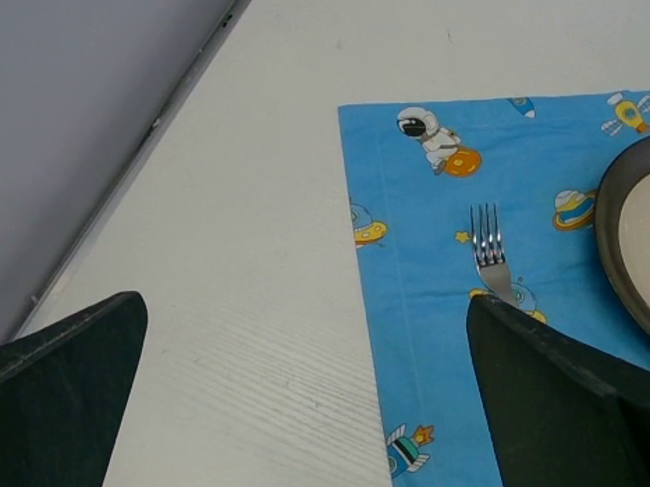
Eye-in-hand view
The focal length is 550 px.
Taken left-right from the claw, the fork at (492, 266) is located 13 centimeters right.
